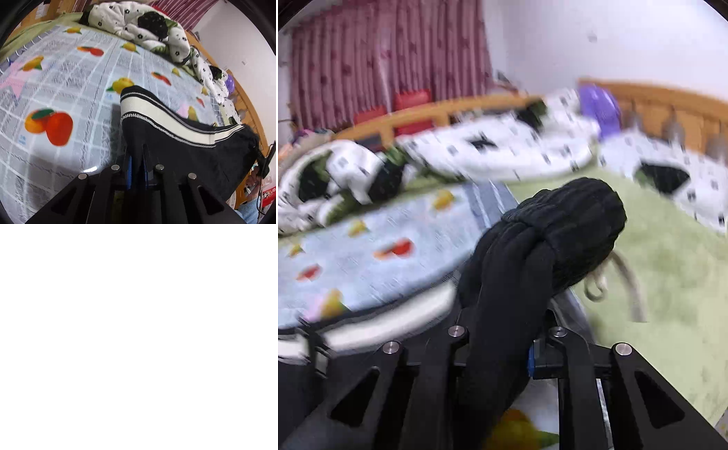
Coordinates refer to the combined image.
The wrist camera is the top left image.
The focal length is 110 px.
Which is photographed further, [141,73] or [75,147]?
[141,73]

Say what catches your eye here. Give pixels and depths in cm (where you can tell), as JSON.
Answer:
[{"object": "fruit-print sheet", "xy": [69, 82], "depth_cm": 16.0}, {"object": "purple ball", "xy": [230, 84]}, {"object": "white flowered quilt", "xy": [138, 24]}]

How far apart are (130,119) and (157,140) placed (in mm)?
47

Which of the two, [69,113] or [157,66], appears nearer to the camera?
[69,113]

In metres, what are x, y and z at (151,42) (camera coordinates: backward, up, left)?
(-0.405, 0.365, -0.072)

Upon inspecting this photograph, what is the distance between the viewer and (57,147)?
0.348 feet

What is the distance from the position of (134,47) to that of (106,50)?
137 millimetres

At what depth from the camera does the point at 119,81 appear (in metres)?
0.227

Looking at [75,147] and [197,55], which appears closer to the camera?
[75,147]

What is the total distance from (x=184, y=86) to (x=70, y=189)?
48.1 cm

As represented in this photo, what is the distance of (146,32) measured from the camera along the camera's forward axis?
0.373m

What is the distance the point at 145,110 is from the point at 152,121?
0.017 m

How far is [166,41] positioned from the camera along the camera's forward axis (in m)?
0.420

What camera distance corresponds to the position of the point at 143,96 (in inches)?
6.02

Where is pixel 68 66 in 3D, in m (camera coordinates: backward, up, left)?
(-0.174, 0.114, 0.148)

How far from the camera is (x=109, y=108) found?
179 millimetres

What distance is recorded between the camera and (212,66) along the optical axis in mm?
831

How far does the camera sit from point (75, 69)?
0.181 m
